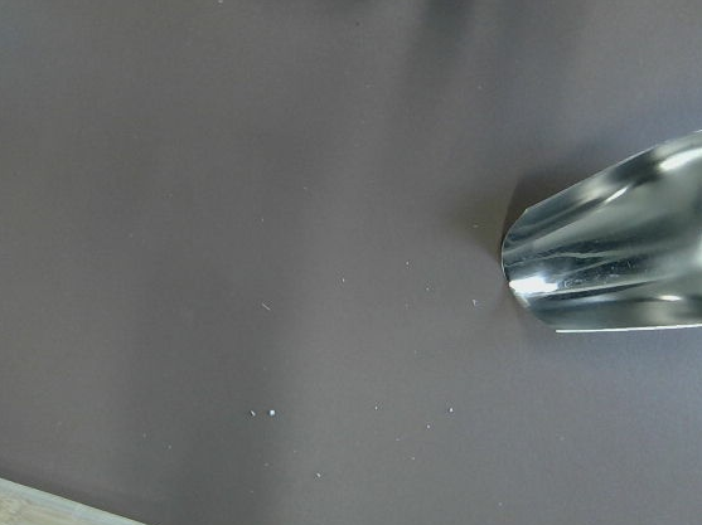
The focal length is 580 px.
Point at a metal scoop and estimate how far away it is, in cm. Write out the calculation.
Position in the image: (616, 246)
Endpoints: (609, 166), (609, 331)
Apparent size = 331 - 166 = 165 px
True size ~ 9.0 cm
Distance from the camera = focal length * true size / apparent size = 580 * 9.0 / 165 = 31.6 cm
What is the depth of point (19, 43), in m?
0.33
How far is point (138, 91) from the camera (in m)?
0.33
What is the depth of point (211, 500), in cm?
33.8
